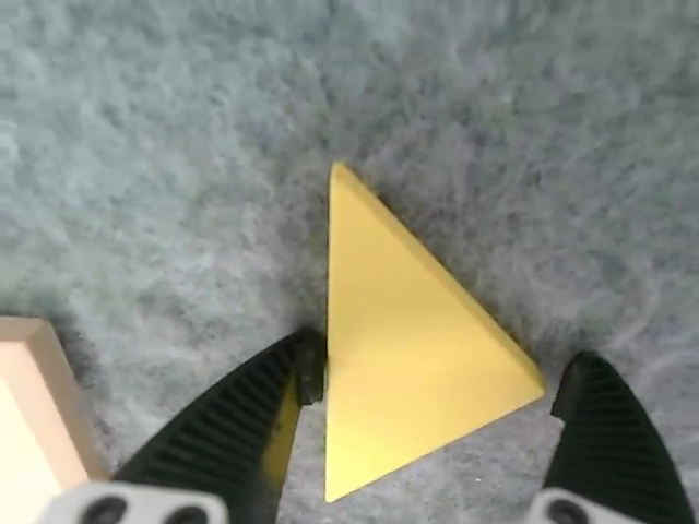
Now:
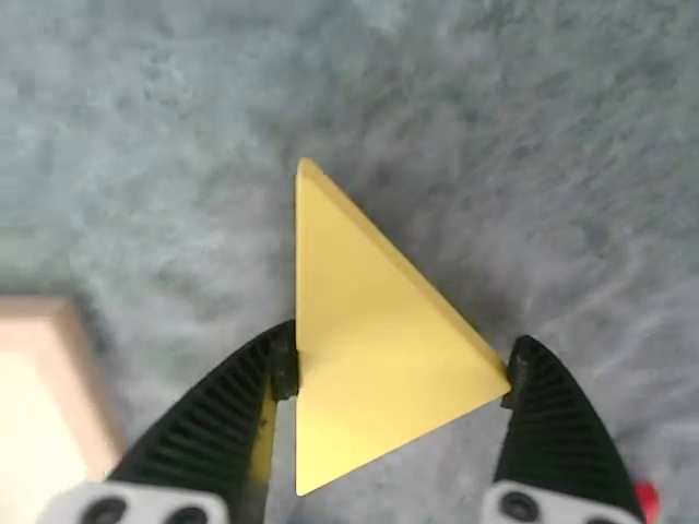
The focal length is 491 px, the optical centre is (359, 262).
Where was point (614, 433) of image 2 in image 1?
hidden
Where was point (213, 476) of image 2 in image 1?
on the gripper
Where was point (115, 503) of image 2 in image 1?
on the gripper
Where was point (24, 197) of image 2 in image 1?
out of view
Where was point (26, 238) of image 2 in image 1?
out of view
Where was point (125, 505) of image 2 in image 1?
on the gripper
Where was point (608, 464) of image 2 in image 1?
on the gripper
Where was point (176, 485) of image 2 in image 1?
on the gripper
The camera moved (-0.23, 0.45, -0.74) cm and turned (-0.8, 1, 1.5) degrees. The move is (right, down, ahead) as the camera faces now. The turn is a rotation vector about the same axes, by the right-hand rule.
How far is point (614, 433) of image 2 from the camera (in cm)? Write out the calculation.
In image 1: hidden, so can't triangulate
Depth by eye: about 14.3 cm
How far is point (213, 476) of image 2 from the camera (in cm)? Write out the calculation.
In image 1: it moves with the camera, so can't triangulate
Depth by eye: about 8.0 cm
